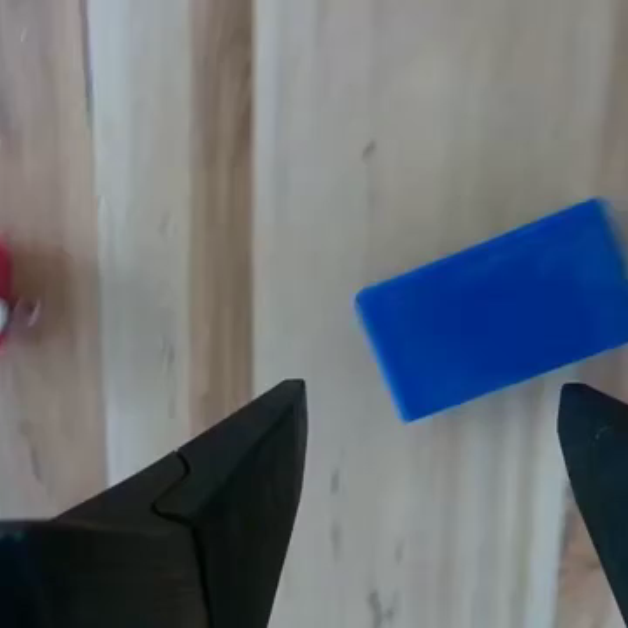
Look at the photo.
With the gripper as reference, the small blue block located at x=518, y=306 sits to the right.
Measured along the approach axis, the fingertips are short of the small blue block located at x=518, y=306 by 0.030m.
